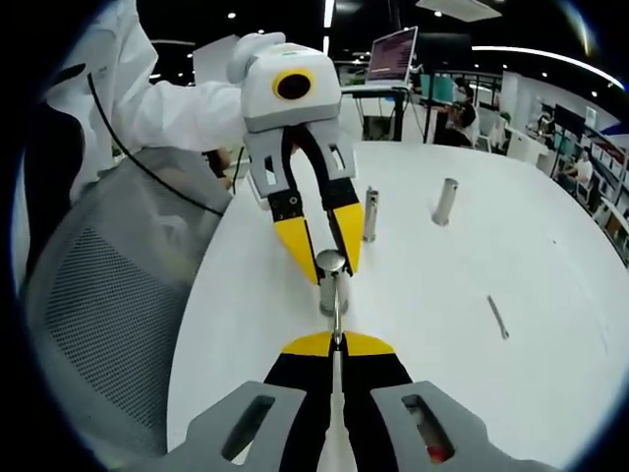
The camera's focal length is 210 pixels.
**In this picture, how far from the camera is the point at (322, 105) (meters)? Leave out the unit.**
0.136

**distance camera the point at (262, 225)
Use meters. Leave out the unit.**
0.279

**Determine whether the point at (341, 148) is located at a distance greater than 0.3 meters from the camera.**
No

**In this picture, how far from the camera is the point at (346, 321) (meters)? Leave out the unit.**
0.172

